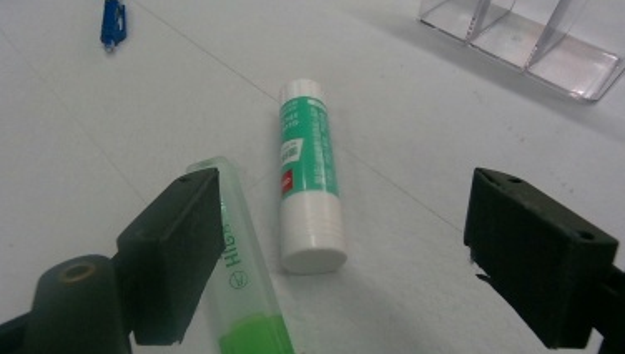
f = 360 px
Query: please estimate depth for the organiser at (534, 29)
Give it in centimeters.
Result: 22.0 cm
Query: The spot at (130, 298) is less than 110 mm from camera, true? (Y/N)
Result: Y
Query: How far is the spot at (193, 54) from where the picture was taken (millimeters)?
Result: 245 mm
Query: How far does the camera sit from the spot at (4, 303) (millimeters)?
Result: 150 mm
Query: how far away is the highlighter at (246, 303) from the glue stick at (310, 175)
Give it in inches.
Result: 2.2 in
